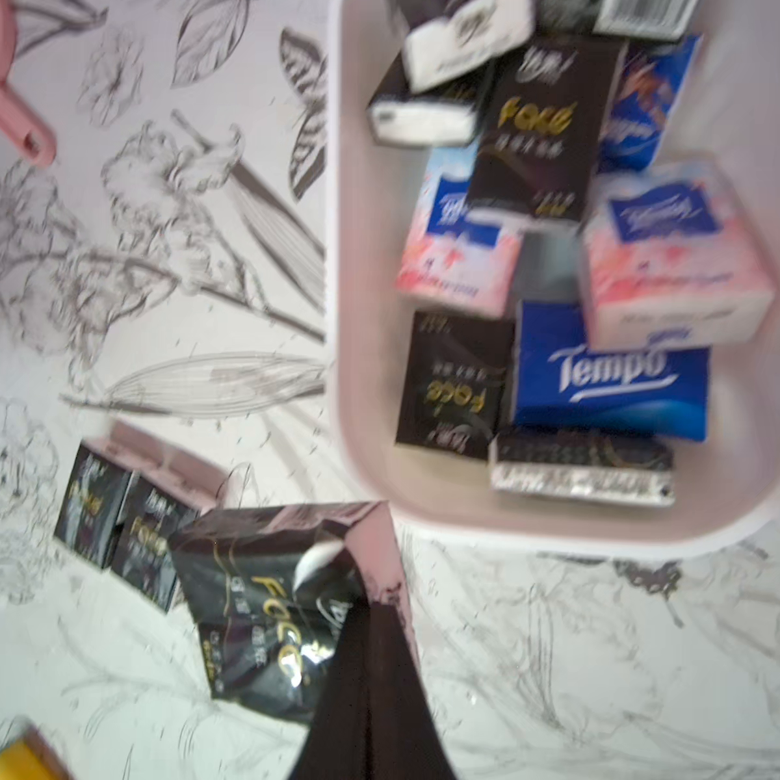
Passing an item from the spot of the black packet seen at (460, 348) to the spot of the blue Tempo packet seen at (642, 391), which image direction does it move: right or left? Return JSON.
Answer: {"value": "right"}
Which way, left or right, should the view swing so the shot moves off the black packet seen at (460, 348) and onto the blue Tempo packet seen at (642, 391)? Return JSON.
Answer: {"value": "right"}
